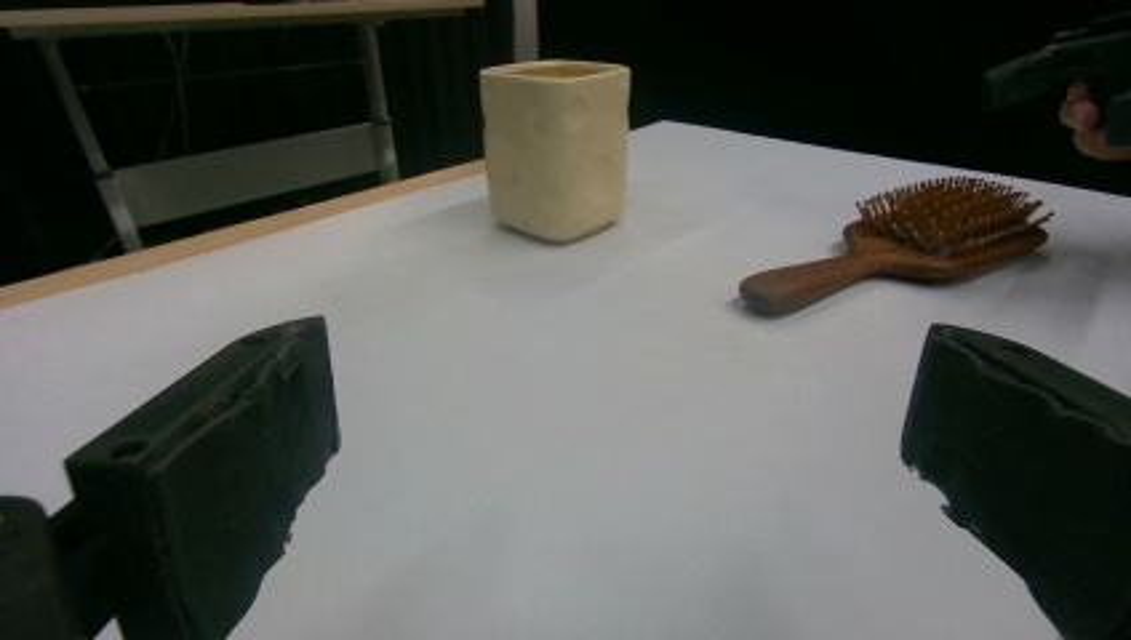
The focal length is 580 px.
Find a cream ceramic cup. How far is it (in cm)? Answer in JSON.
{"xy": [556, 100], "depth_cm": 35.2}
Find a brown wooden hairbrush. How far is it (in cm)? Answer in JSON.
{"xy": [940, 228], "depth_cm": 36.5}
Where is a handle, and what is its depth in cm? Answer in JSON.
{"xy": [782, 289], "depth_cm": 31.5}
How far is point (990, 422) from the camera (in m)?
0.068
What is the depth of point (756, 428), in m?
0.242
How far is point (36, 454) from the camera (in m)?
0.229
